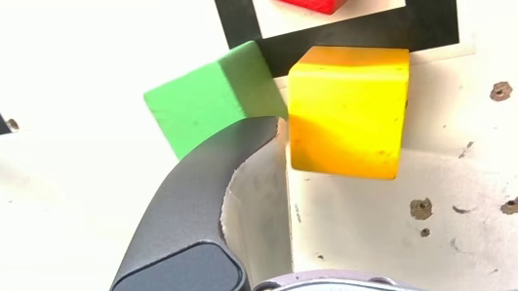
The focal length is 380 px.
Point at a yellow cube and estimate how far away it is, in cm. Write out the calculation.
Position in the image: (347, 91)
Endpoints: (289, 108), (403, 114)
Apparent size = sqrt((403 - 289)^2 + (114 - 108)^2) = 114 px
True size ≈ 3.9 cm
Depth = focal length * true size / apparent size = 380 * 3.9 / 114 = 13.0 cm
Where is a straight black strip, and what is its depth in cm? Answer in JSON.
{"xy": [235, 5], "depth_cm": 16.7}
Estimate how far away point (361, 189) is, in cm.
19.2
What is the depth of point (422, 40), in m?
0.152
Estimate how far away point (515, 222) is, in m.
0.176
